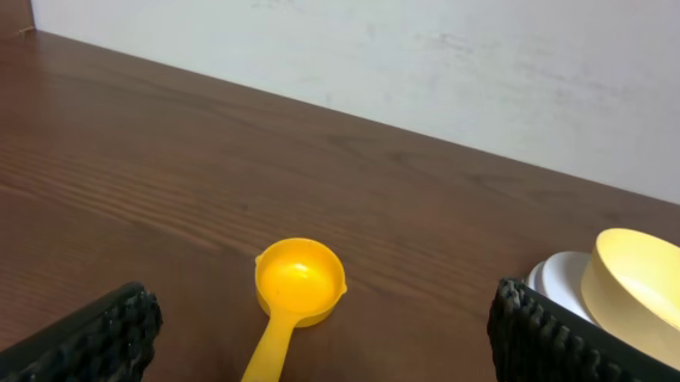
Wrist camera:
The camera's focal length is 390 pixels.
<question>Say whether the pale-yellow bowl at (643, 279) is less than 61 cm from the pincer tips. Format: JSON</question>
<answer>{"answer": true}</answer>
